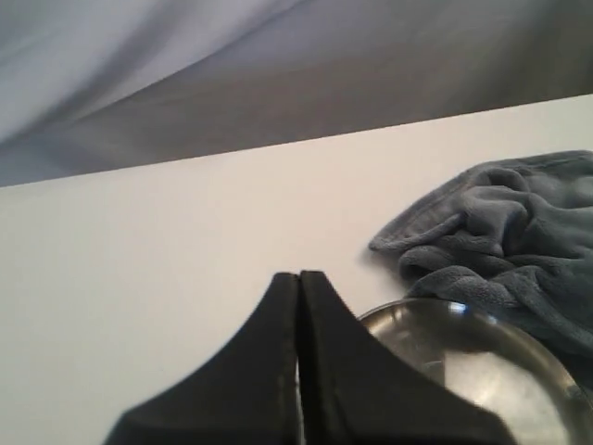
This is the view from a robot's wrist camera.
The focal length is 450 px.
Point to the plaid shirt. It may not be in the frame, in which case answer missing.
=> missing
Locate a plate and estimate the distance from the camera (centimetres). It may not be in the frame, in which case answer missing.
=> (482, 362), 46 cm
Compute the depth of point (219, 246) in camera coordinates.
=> 59 cm.
